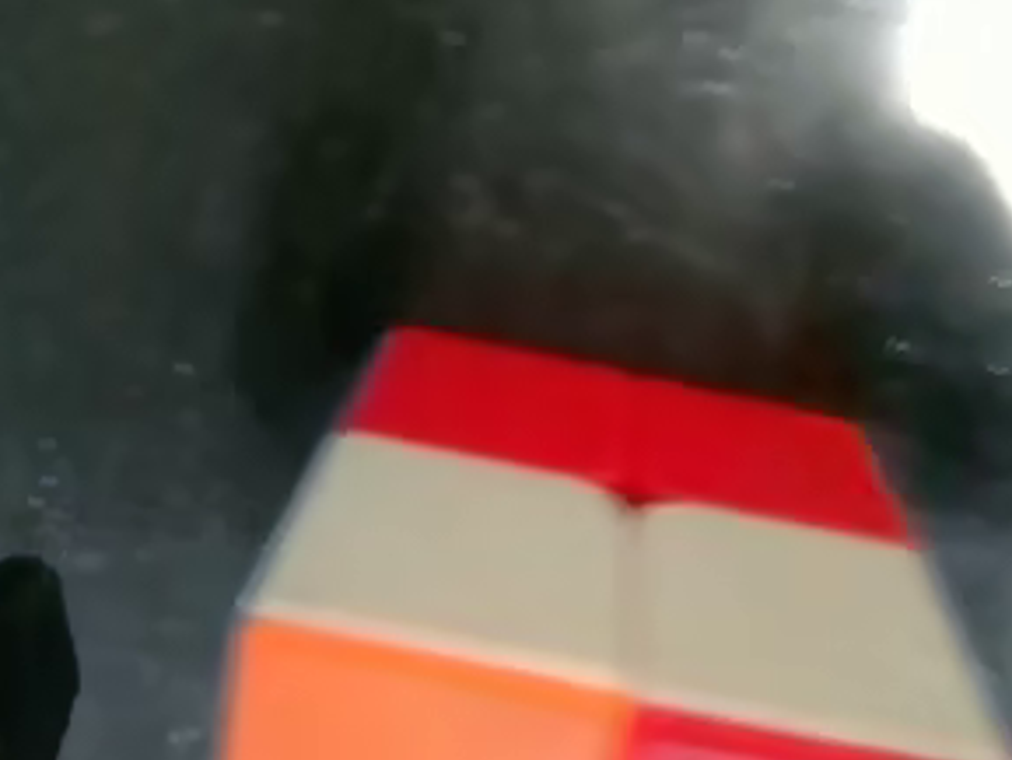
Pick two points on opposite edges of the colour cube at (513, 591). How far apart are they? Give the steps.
Physical span ≈ 5.3 cm
Edge pixels: (246, 591), (940, 591)
Span in the image = 940 - 246 = 694 px
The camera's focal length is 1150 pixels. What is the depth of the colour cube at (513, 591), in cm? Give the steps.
Depth = focal length * physical span / span in the image = 1150 * 5.3 / 694 = 8.8 cm
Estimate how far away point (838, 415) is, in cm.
12.1
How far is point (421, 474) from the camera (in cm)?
9.4
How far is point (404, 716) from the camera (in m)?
0.075
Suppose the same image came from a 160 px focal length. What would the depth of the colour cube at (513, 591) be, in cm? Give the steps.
Depth = focal length * physical span / span in the image = 160 * 5.3 / 694 = 1.2 cm
